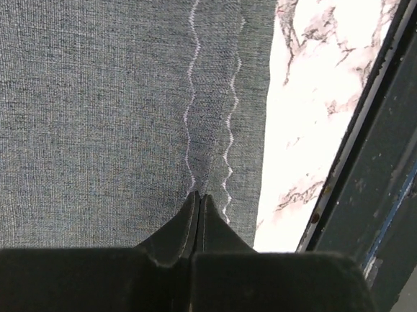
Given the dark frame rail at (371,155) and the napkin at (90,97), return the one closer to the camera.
The napkin.
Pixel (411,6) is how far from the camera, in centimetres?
19.1 centimetres.
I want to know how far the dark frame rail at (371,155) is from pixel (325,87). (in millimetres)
73 millimetres.
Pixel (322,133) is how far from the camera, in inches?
7.9 inches.
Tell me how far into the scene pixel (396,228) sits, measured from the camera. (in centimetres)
24.5 centimetres.
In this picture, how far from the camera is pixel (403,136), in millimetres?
220 millimetres.
